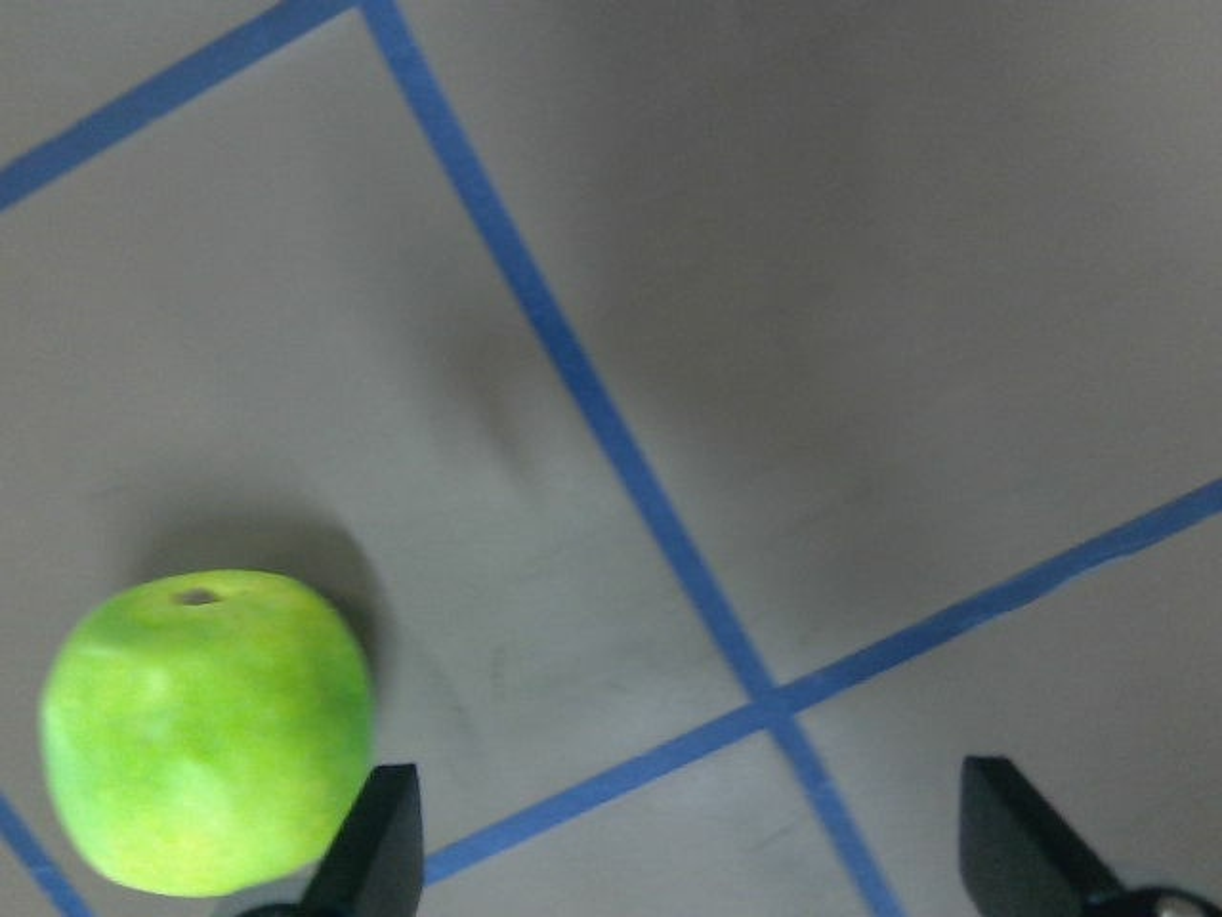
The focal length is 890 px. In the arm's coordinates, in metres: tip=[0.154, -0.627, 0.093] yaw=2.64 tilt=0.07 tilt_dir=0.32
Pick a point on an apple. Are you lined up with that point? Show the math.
Apple: pixel (210, 698)
Where the gripper would land: (677, 601)
Error right in the picture ≈ -0.113 m
Error up in the picture ≈ -0.006 m
Picture right, in the arm's axes = (cos(yaw), sin(yaw)) = (cos(2.64), sin(2.64)) = (-0.877, 0.481)
Picture up, in the arm's axes = (-sin(yaw), cos(yaw)) = (-0.481, -0.877)
Move = error right · picture right + error up · picture up = -0.113 · (-0.877, 0.481) + (-0.006) · (-0.481, -0.877) = (0.102, -0.049) m
New position = tip + move = (0.154, -0.627) + (0.102, -0.049) = (0.256, -0.676) m
Distance to move = √(0.102² + (-0.049)²) = 0.113 m
Lined up (within 0.02 m)? 0.113 ≥ 0.02, so no
